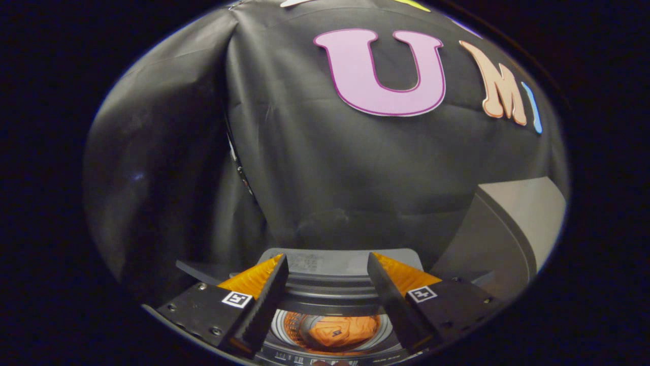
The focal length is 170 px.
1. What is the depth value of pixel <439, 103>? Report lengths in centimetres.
19.5 cm or so.
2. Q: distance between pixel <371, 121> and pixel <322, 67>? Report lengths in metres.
approx 0.138 m
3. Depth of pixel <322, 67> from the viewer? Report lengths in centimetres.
About 20.2 cm.
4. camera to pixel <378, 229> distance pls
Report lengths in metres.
Approximately 0.363 m.
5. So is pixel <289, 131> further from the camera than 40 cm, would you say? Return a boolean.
false
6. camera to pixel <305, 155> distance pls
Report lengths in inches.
It's roughly 11.8 in from the lens.
